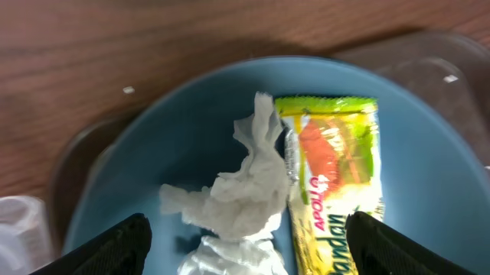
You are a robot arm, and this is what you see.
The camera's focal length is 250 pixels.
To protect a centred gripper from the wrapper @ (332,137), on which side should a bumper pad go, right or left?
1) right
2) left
1

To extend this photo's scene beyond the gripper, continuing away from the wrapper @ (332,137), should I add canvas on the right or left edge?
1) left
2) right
1

